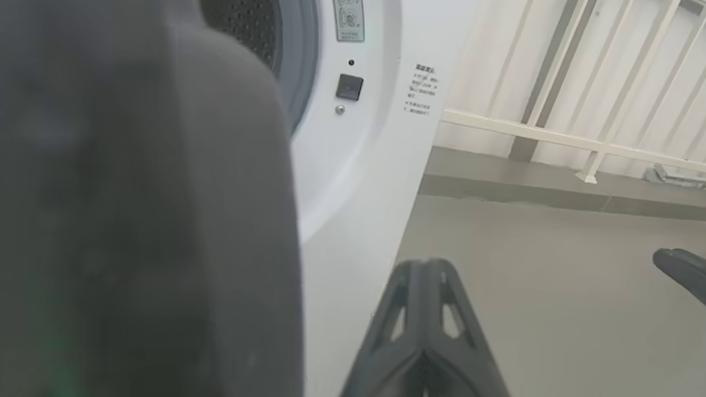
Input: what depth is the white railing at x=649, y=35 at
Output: 1.33 m
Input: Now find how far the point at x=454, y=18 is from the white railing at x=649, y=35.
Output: 1.22 m
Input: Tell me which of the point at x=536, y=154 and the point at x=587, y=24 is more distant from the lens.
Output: the point at x=536, y=154
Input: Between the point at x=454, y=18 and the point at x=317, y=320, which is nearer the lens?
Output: the point at x=454, y=18
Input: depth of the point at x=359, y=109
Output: 0.46 m
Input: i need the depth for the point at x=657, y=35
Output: 1.32 m
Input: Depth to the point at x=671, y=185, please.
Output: 1.70 m
